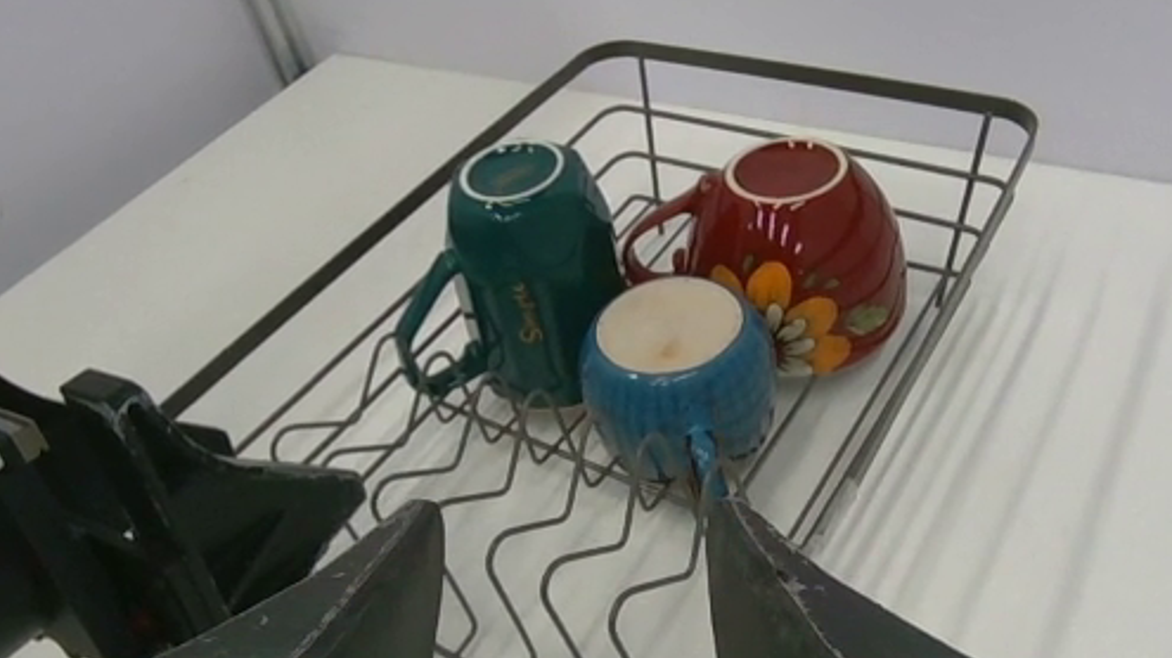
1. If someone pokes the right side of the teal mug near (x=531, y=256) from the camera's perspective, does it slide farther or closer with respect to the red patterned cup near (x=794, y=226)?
Farther.
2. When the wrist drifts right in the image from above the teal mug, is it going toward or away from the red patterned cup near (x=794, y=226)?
Toward.
